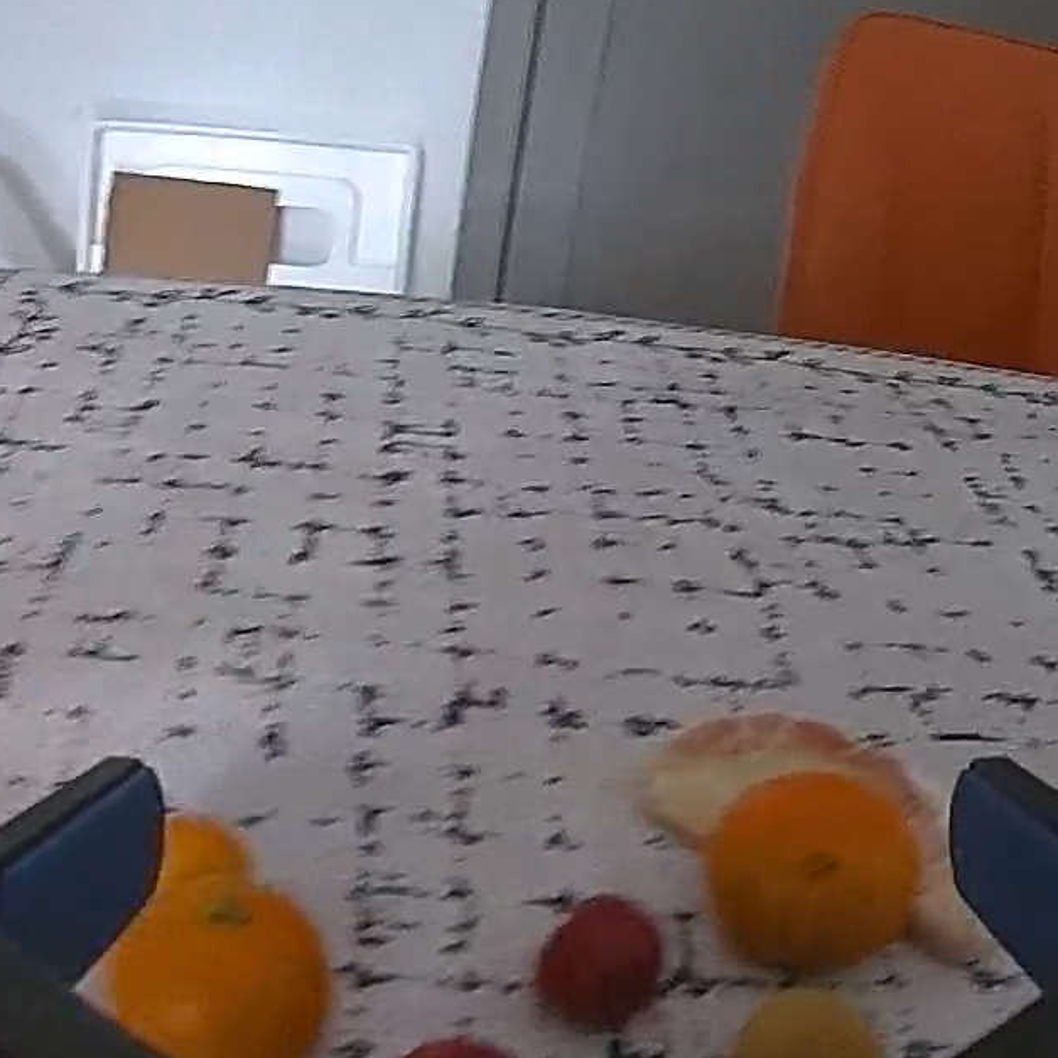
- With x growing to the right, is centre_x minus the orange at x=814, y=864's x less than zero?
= yes
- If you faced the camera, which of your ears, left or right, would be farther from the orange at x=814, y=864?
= right
